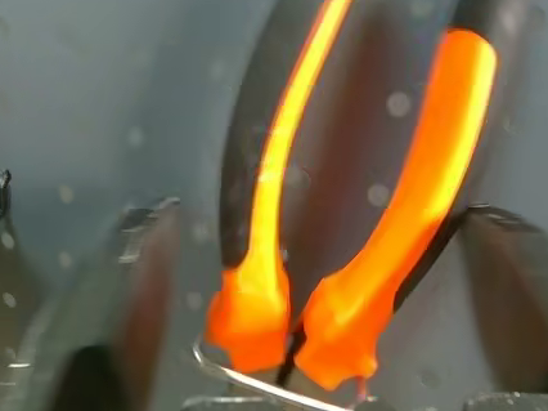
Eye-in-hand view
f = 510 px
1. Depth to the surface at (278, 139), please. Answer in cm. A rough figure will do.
Looks like 11 centimeters.
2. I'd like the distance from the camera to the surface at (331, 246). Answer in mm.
142 millimeters.
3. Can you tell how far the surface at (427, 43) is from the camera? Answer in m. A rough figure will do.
Roughly 0.12 meters from the viewpoint.
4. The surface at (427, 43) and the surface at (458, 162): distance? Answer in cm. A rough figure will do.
Roughly 4 centimeters.
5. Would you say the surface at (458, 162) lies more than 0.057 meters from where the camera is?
Yes
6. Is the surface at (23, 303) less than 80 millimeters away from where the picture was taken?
No
